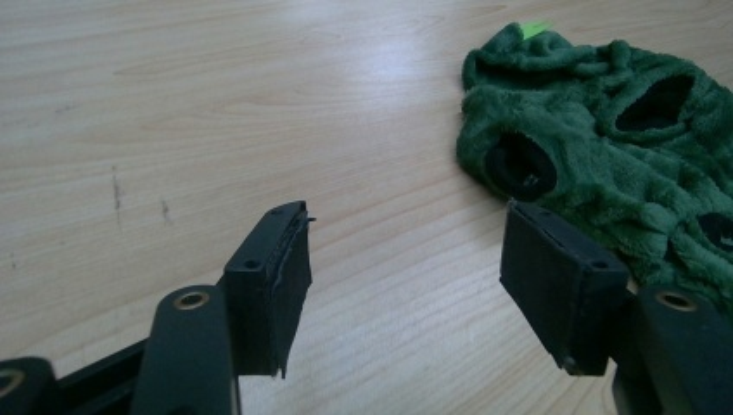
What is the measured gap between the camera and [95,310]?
158 millimetres

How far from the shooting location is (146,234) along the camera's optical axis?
0.180 m

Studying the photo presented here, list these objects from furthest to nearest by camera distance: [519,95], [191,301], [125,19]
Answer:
[125,19] > [519,95] > [191,301]

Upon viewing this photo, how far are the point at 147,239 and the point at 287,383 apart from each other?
96 millimetres

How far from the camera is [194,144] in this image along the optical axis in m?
0.214

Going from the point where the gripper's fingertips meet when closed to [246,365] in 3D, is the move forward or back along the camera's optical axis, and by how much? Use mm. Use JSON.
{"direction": "back", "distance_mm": 39}

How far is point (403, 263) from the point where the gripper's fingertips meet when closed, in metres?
0.076

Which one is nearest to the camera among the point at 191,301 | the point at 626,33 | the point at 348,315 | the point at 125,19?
the point at 191,301

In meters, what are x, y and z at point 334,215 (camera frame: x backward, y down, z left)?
(-0.198, 0.004, 0.017)

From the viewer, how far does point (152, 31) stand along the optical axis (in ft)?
0.879

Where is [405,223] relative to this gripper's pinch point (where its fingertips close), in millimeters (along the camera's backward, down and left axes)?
(-86, 1, -11)

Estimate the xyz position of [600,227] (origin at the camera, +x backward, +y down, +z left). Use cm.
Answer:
(-19.7, 1.0, -12.4)

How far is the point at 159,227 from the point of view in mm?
183

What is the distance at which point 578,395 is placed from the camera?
160 millimetres

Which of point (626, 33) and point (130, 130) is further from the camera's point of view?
point (626, 33)

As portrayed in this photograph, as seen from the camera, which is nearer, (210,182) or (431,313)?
(431,313)

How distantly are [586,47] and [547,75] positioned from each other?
0.032m

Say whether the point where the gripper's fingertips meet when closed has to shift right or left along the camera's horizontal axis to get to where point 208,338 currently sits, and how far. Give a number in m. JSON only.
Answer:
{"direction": "left", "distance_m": 0.034}

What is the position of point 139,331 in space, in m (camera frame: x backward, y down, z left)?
(-0.155, 0.051, 0.095)

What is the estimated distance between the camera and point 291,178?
0.682 ft

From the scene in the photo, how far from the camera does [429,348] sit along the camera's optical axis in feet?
0.540

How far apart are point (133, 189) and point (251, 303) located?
6.30 inches

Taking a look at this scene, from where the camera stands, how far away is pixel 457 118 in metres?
0.252

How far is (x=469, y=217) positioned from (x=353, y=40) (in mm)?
171

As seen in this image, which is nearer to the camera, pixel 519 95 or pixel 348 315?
pixel 348 315

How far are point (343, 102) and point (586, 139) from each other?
147mm

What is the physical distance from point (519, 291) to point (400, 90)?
19.8 cm
